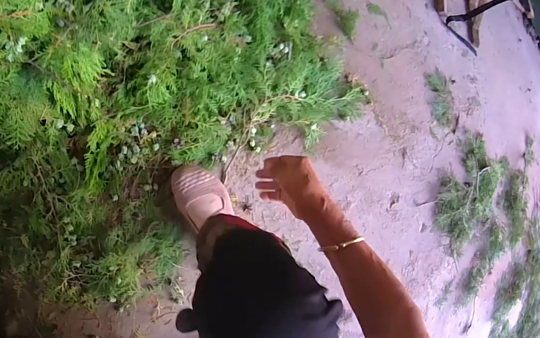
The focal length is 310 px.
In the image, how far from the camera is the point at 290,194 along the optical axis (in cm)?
42.6

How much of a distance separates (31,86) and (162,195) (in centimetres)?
33.1

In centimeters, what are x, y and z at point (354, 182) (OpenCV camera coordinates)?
(20.3, 3.2, 71.1)

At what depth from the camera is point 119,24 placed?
46.8 cm

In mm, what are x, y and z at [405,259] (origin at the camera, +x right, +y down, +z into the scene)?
(376, 234, 746)

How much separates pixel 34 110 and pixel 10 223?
27.4 centimetres

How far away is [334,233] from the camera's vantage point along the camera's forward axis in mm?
392

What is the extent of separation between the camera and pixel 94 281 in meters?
0.53

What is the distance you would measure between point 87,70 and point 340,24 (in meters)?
0.62

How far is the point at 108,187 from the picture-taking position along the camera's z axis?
0.55 m

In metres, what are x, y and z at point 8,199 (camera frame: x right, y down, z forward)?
(-0.537, 0.070, 0.467)

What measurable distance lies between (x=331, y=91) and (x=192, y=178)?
1.257 feet

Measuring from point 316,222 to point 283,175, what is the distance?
0.09 metres

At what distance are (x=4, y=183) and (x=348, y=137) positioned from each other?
30.70 inches

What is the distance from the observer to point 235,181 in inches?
24.98

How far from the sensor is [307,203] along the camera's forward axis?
16.23 inches

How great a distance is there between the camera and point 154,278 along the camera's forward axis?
22.77 inches

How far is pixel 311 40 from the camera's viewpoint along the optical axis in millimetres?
661
